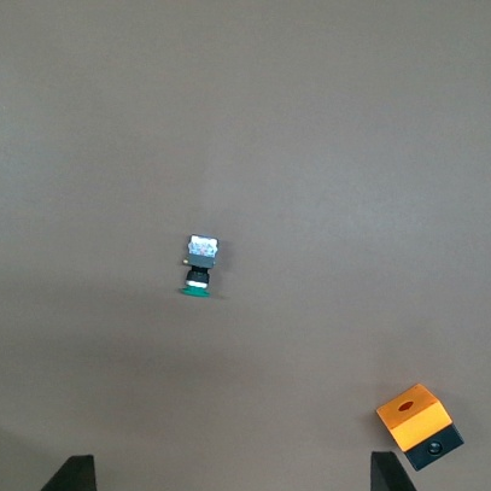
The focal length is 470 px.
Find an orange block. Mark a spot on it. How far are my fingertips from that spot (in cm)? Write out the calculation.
Where the fingertips would meet: pixel (233, 461), depth: about 16.4 cm
Orange block: pixel (415, 415), depth: about 57.1 cm
Forward = object depth - fingertip depth = 57.1 - 16.4 = 40.7 cm
Right of the fingertips: about 19.6 cm
Down from the fingertips: about 9.3 cm
Distance = sqrt(forward^2 + right^2 + down^2) = sqrt(40.7^2 + 19.6^2 + 9.3^2) = 46.1 cm
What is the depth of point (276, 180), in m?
0.609
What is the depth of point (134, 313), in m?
0.630
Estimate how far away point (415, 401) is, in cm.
60.4
